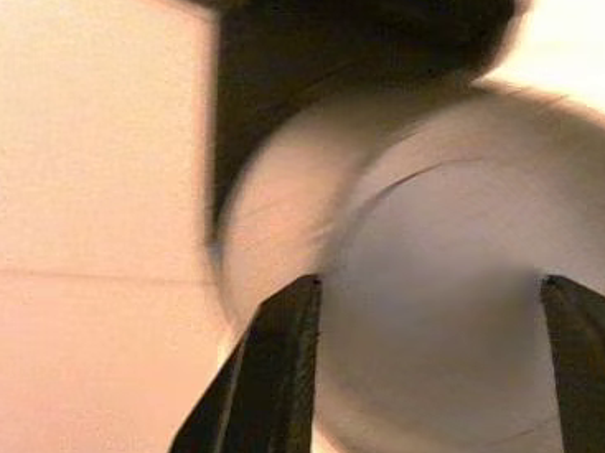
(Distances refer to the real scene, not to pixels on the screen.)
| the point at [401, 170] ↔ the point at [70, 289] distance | 79.7 cm |
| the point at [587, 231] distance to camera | 10.7 cm |
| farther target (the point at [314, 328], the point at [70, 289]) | the point at [70, 289] |
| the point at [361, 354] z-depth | 11.1 cm |
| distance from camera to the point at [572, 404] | 8.9 cm |
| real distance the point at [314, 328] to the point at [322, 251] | 2.5 cm |
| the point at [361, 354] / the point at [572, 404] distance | 3.5 cm |
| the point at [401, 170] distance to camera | 11.4 cm |
